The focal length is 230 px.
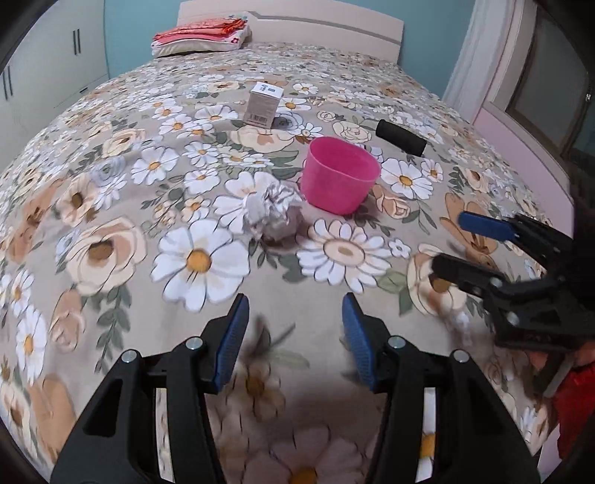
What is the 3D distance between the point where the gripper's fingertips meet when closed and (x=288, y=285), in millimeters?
31

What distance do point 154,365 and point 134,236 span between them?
0.143 m

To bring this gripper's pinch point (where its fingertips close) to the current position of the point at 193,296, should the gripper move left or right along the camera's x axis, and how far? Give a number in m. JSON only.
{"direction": "left", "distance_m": 0.070}

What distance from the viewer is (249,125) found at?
0.290 m

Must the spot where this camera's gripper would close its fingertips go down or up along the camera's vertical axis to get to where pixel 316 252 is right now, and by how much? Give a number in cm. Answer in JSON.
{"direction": "up", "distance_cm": 2.9}

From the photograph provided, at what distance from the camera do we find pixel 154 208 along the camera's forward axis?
185 millimetres

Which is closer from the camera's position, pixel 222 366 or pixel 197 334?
pixel 222 366

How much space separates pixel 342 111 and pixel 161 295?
41.1 cm

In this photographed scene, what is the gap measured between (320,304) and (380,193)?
0.150 m

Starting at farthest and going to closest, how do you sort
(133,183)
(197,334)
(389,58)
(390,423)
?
(389,58)
(133,183)
(197,334)
(390,423)

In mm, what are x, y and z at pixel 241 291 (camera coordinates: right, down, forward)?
(-37, 32, 152)

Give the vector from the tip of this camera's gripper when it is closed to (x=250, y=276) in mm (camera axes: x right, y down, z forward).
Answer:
(-32, -12, 29)

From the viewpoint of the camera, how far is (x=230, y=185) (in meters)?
0.212

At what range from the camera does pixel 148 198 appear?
190 mm

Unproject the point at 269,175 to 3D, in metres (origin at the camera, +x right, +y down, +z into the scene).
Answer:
(-0.027, -0.071, 0.227)

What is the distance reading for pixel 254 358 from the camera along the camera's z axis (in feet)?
0.410

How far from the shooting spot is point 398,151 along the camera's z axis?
12.06 inches

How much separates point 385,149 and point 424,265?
7.93 inches

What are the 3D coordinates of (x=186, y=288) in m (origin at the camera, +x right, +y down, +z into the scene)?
(-0.076, 0.031, 0.146)

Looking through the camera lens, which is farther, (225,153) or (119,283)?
(225,153)

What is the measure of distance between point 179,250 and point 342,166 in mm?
163

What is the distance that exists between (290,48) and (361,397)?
160.7cm

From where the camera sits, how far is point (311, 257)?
177 millimetres

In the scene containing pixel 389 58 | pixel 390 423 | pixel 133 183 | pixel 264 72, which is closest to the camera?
pixel 390 423

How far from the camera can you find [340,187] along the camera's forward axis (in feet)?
0.604

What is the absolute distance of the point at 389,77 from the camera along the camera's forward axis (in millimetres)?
860

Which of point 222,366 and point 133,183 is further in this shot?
point 133,183
